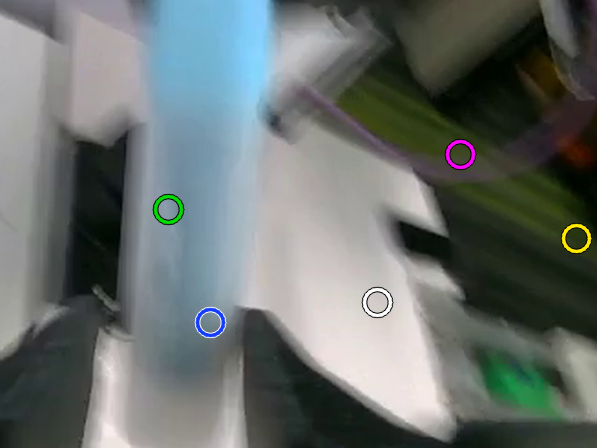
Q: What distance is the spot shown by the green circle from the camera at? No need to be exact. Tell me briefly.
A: The camera is 14 centimetres from the spot shown by the green circle.
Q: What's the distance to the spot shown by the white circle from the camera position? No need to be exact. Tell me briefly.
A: Looks like 89 centimetres.
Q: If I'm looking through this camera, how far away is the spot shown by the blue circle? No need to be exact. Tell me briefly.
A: Roughly 15 centimetres.
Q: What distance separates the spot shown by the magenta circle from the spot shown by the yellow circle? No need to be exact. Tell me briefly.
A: Around 87 centimetres.
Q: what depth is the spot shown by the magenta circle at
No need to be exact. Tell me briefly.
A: I'd estimate 374 centimetres.
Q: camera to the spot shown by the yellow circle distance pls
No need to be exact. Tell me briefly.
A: Roughly 409 centimetres from the viewpoint.
